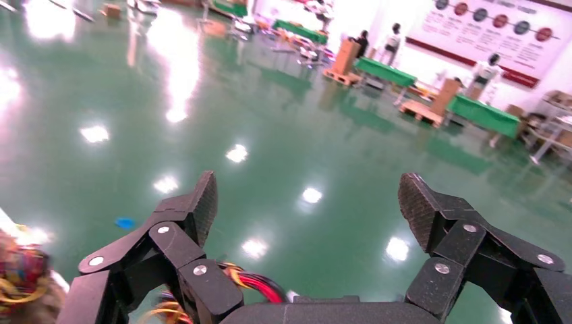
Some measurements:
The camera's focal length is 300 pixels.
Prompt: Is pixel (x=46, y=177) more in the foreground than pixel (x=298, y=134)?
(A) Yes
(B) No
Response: A

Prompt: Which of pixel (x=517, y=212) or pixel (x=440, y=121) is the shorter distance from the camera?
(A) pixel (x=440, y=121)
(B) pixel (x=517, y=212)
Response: B

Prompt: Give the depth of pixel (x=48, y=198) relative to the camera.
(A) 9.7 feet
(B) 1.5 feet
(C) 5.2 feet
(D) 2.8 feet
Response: C

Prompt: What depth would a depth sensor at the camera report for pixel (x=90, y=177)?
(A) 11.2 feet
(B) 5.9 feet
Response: B

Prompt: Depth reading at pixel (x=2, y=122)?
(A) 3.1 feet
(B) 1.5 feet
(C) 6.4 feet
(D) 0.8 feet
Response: C

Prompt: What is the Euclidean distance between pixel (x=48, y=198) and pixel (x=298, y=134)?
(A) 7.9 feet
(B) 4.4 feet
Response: A

